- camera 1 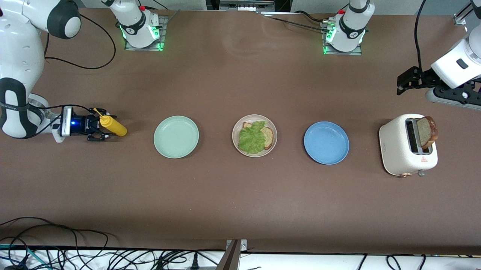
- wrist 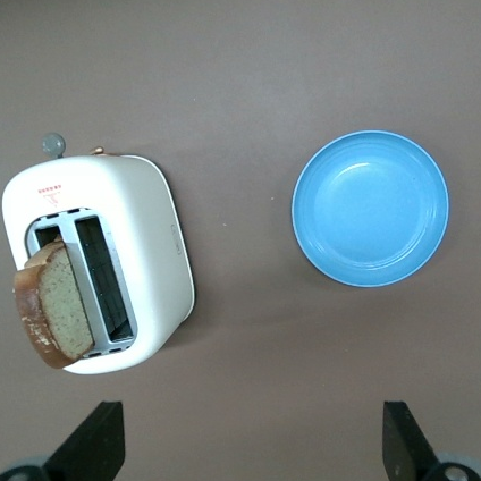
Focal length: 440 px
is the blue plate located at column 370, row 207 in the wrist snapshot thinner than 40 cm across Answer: Yep.
